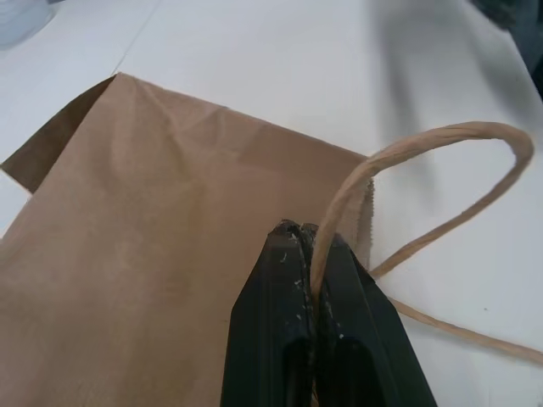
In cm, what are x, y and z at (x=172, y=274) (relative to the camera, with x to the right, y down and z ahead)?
(-3.3, 2.3, 11.2)

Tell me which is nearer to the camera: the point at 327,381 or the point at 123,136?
the point at 327,381

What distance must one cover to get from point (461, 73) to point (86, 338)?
268mm

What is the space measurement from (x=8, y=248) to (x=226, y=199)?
0.074 metres

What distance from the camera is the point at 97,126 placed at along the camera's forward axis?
0.132 metres

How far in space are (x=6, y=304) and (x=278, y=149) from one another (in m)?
0.105

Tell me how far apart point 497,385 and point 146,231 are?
0.480 ft

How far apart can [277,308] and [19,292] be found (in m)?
0.091

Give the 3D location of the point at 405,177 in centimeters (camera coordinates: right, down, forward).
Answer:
(7.8, -1.6, 19.5)

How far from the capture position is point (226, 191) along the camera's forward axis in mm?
131

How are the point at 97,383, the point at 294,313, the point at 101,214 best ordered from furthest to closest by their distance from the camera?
1. the point at 101,214
2. the point at 97,383
3. the point at 294,313

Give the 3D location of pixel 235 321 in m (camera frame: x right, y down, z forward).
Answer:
(-0.007, 0.022, 0.063)

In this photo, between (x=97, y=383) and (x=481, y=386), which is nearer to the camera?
(x=97, y=383)

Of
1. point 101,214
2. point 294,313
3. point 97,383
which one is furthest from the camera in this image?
point 101,214

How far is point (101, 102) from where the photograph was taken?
5.38 inches

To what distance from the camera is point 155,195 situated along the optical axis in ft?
0.414

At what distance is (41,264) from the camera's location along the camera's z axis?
109 mm

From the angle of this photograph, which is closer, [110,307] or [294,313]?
[294,313]

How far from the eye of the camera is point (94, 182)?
123mm

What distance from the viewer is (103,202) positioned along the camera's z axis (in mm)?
121

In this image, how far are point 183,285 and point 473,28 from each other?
286mm

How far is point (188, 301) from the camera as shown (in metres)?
0.107

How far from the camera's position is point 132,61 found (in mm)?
396
